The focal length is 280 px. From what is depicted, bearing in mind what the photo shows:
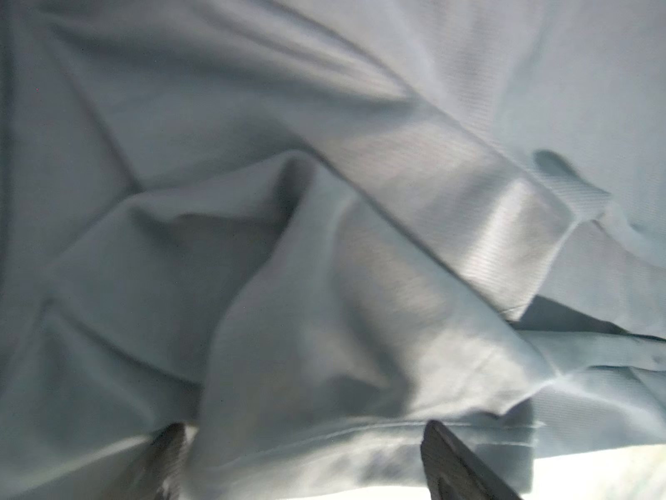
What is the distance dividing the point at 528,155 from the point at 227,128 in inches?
4.76

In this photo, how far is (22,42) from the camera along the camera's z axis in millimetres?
58

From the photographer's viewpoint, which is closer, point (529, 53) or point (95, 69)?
point (95, 69)

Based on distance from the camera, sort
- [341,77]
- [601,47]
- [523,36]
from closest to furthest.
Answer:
[341,77] < [523,36] < [601,47]

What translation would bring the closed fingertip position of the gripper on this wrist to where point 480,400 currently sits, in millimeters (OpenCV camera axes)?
(69, -1, 25)

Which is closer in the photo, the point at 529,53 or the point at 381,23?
the point at 381,23

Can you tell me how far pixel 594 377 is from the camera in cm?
16.4

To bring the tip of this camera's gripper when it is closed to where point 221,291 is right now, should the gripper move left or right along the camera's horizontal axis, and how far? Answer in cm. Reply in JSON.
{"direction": "left", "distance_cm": 2.5}

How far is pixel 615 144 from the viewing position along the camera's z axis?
158 mm

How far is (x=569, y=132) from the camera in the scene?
14.1cm

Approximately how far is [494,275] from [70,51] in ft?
0.47

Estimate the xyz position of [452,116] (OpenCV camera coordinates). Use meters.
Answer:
(0.039, -0.041, 0.102)

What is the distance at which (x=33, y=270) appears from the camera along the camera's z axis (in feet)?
0.21

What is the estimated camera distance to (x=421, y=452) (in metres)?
0.09

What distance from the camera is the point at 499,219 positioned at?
107 mm

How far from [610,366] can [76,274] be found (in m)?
0.25

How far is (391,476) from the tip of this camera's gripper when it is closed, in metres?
0.04

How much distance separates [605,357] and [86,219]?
23.7 centimetres

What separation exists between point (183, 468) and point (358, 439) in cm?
6.0

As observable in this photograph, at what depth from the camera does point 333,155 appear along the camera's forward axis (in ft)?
0.30

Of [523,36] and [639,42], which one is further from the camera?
[639,42]

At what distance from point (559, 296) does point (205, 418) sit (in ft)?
0.60

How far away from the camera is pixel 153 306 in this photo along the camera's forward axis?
0.256ft

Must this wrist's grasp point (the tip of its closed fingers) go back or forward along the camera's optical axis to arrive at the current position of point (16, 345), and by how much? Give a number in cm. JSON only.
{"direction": "back", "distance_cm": 2.6}

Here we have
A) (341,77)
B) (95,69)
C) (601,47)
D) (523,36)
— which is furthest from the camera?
(601,47)

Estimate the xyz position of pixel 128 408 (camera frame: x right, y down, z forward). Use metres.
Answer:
(-0.063, 0.046, 0.077)

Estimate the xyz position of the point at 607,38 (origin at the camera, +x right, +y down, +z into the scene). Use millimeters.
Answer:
(114, -82, 139)
